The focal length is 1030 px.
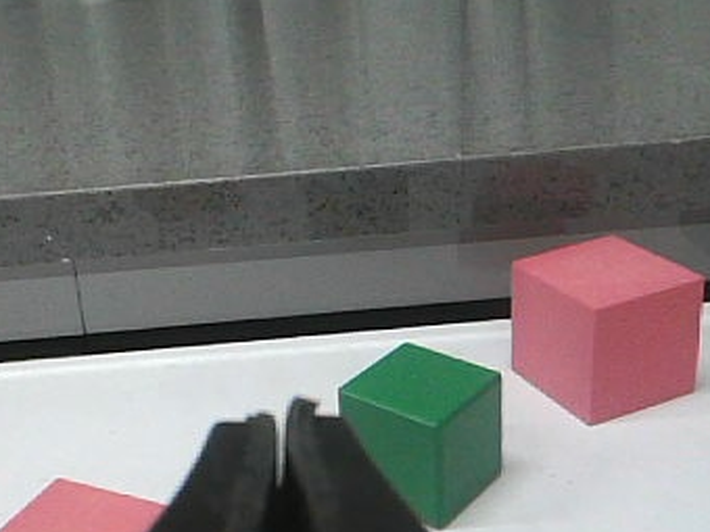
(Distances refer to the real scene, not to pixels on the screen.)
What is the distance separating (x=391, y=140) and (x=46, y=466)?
248mm

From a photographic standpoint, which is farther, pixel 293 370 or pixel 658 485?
pixel 293 370

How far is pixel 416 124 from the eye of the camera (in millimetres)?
589

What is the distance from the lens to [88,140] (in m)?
0.60

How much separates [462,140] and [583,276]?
0.11 metres

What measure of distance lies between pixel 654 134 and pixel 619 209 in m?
0.04

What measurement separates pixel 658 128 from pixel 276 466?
0.48 meters

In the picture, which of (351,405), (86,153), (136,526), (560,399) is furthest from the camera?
(86,153)

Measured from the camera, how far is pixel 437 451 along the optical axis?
39.4 centimetres

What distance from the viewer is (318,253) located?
1.776ft

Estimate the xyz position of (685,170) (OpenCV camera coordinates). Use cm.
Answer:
(16.4, -4.8, 52.8)

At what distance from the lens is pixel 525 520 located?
412mm

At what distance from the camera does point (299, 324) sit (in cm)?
56.0

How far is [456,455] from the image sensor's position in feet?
1.32

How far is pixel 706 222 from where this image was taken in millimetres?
541

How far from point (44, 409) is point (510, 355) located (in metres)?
0.24

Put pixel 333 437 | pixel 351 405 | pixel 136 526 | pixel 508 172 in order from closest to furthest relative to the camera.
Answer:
pixel 333 437
pixel 136 526
pixel 351 405
pixel 508 172

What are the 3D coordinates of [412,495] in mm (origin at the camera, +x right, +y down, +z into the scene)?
(22, 90, 408)

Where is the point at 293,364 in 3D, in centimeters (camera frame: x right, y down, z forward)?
(-3.2, 5.1, 53.5)

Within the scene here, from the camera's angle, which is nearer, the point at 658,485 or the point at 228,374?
the point at 658,485

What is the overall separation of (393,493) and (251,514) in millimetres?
13

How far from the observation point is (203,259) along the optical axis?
1.772 feet

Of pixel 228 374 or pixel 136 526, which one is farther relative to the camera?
pixel 228 374
